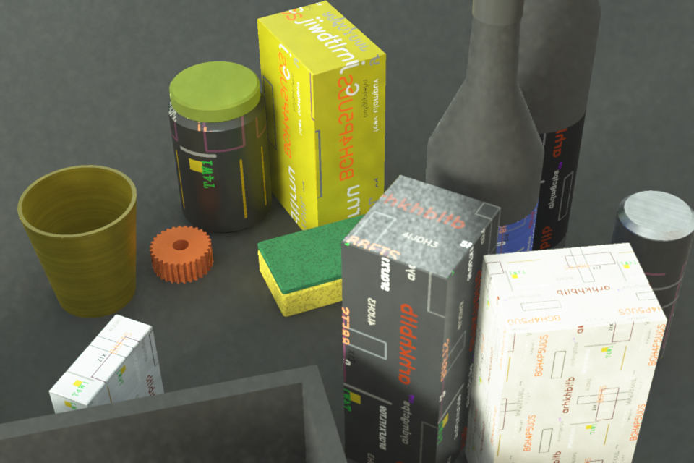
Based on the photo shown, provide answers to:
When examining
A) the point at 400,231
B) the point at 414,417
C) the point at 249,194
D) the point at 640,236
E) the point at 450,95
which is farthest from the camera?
the point at 450,95

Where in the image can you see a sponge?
(305, 266)

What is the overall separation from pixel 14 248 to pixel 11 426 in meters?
0.333

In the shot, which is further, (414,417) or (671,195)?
(671,195)

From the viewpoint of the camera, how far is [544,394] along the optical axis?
24.13 inches

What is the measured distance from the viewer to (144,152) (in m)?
1.022

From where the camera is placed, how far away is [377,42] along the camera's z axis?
3.860 ft

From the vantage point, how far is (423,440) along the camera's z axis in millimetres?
685

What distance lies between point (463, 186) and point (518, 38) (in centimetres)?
9.8

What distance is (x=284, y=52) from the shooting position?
0.834 metres

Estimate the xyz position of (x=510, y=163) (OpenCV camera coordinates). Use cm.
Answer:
(10.2, -4.2, 67.0)

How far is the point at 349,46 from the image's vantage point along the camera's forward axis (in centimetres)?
82.8

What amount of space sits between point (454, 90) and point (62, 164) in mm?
396

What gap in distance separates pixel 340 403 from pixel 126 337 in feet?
0.534

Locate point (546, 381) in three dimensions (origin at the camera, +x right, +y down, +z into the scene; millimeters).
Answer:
(112, 85, 606)

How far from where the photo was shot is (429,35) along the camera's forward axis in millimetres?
1187

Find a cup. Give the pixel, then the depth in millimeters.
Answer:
(90, 258), 799 millimeters

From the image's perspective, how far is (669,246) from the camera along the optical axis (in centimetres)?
71.8

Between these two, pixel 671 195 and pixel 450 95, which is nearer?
pixel 671 195
